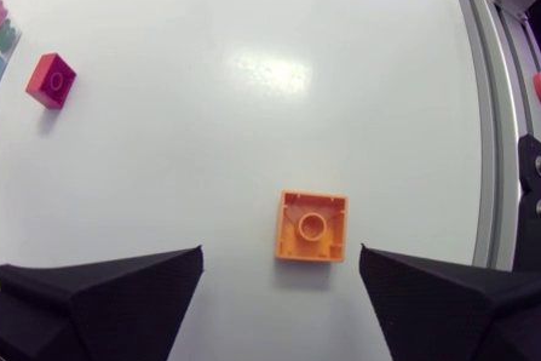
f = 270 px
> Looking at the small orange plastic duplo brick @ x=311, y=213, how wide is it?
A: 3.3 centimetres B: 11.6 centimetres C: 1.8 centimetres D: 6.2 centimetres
A
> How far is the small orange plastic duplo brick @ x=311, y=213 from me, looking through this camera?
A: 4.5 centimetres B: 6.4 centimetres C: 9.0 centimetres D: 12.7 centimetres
D
